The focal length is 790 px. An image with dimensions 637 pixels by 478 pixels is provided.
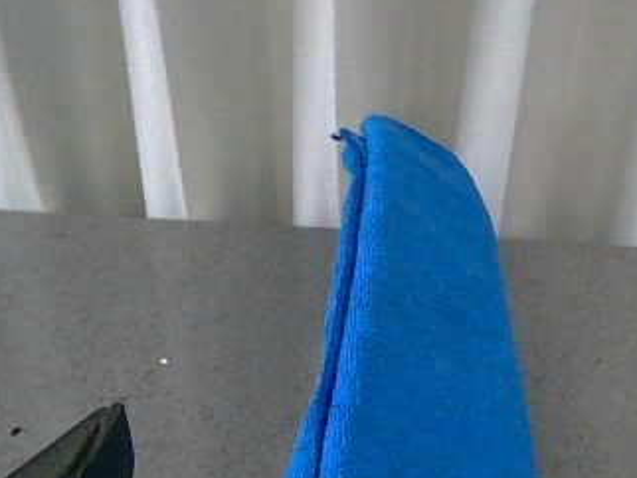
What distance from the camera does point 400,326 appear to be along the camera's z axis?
1.128 ft

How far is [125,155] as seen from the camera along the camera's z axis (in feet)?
2.482

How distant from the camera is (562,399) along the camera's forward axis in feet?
1.719

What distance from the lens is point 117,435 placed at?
0.097 m

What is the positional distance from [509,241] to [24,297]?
418 millimetres

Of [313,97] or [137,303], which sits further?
[313,97]

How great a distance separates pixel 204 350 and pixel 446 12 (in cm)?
33.1

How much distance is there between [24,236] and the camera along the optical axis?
718 millimetres

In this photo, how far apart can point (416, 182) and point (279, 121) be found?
284mm

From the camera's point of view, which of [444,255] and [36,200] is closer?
[444,255]

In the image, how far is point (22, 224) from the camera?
2.430 feet

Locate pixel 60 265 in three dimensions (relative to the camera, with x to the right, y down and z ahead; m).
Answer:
(-0.214, 0.023, 0.673)

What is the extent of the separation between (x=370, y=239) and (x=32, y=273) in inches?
14.89

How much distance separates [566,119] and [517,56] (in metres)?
0.084

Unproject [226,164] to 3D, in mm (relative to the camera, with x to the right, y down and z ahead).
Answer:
(-82, -67, 729)

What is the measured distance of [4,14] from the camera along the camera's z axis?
25.97 inches

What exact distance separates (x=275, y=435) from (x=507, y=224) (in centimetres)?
33.0

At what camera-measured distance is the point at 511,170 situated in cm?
68.4

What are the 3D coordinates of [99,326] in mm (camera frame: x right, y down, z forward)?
(-162, 66, 597)

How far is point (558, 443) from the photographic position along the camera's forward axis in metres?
0.487

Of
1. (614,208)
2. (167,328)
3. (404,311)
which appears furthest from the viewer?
(614,208)

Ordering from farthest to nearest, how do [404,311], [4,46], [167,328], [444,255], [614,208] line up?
1. [614,208]
2. [4,46]
3. [167,328]
4. [444,255]
5. [404,311]

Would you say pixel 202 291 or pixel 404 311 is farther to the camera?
pixel 202 291
